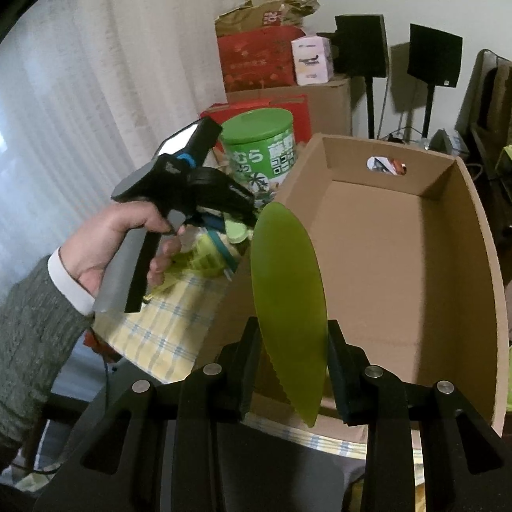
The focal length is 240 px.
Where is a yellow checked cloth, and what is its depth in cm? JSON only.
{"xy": [160, 335], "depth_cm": 26.8}
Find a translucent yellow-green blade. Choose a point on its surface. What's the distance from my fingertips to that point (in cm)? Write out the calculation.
Where the fingertips would meet: at (293, 328), depth ~ 12.9 cm
Translucent yellow-green blade: at (288, 299), depth ~ 10.6 cm
Forward = object depth - fingertip depth = 10.6 - 12.9 = -2.3 cm
Right of the fingertips ~ -0.3 cm
Down from the fingertips ~ -2.0 cm
Total distance = sqrt(forward**2 + right**2 + down**2) = sqrt((-2.3)**2 + (-0.3)**2 + (-2.0)**2) = 3.1 cm
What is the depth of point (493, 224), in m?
0.395
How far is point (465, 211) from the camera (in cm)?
24.2
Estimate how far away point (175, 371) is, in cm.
23.8
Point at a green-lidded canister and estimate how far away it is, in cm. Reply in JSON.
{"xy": [260, 153], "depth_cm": 27.0}
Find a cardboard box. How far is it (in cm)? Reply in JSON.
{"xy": [483, 252], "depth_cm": 18.7}
